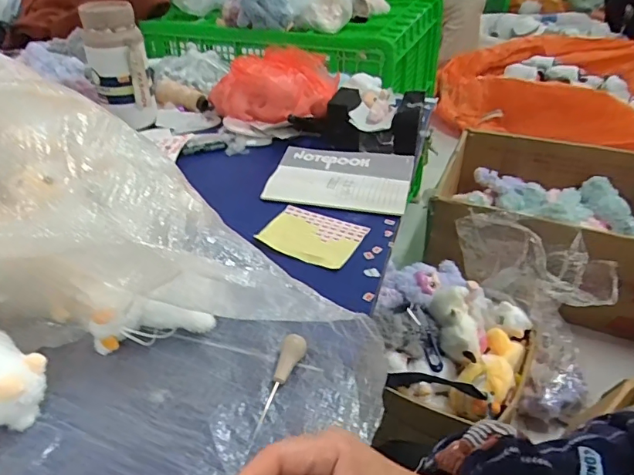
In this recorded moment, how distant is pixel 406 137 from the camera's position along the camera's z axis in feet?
2.491

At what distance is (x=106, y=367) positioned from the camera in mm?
440

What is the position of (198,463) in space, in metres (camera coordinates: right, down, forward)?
(-0.088, 0.168, 0.359)

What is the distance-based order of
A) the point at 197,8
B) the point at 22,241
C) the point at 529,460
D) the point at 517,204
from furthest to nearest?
1. the point at 517,204
2. the point at 197,8
3. the point at 22,241
4. the point at 529,460

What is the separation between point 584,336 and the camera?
116.0cm

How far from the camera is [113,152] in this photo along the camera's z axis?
469 millimetres

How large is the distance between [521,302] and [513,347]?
89 millimetres

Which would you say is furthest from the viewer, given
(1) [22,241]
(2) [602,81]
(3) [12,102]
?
(2) [602,81]

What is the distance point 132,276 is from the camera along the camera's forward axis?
0.392 m

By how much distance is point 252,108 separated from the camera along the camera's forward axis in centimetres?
84.8

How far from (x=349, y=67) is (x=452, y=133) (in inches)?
45.59

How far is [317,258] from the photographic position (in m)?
0.563

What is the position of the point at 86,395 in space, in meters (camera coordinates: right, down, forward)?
(-0.197, 0.136, 0.415)

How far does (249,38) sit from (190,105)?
0.791 feet

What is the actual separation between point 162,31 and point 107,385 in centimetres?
93.1

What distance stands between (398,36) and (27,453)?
0.983m

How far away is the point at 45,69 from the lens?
90.5cm

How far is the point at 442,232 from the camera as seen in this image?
4.276ft

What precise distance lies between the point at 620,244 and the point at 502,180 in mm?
466

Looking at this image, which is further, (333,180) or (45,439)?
(333,180)

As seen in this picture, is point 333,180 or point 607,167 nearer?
point 333,180

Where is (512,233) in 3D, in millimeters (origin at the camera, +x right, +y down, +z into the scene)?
(319, -7, 791)
